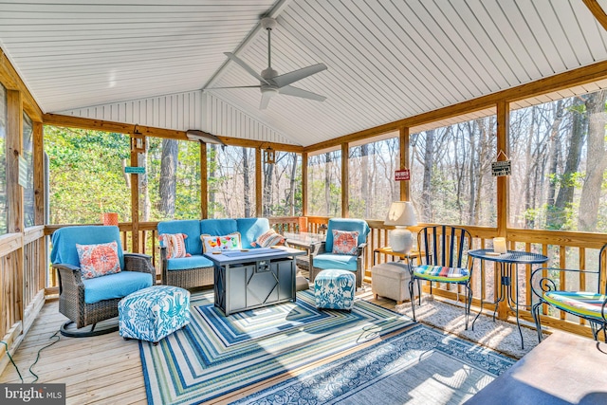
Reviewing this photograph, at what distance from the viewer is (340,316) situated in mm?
3545

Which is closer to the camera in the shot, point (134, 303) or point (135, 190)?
point (134, 303)

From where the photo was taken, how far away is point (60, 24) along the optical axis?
95.0 inches

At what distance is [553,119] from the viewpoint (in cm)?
378

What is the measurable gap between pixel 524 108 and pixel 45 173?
6.55 m

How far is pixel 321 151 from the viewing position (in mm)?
6508

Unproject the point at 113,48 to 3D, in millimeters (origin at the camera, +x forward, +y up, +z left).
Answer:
(3037, 1548, 1916)

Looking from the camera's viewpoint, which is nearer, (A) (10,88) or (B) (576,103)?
(A) (10,88)

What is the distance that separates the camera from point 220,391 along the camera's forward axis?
2168 millimetres

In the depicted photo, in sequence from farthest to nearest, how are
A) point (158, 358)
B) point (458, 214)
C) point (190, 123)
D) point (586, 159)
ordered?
point (190, 123), point (458, 214), point (586, 159), point (158, 358)

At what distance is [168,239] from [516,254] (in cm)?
443

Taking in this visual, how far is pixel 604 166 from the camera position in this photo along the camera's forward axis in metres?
3.29

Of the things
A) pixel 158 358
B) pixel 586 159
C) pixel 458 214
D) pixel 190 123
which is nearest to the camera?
pixel 158 358

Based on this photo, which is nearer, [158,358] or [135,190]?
[158,358]

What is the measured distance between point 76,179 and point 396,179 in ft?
19.5

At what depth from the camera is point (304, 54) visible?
160 inches

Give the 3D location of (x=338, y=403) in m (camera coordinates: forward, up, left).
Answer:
(2.03, -1.35, -0.23)

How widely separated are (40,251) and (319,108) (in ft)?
15.1

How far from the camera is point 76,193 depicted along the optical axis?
19.1 feet

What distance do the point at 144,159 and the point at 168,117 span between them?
1128 mm

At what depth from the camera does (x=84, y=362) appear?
8.42ft

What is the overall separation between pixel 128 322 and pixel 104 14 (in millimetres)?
2703

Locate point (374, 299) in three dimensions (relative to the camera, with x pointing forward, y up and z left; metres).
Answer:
(4.21, -1.35, -0.99)
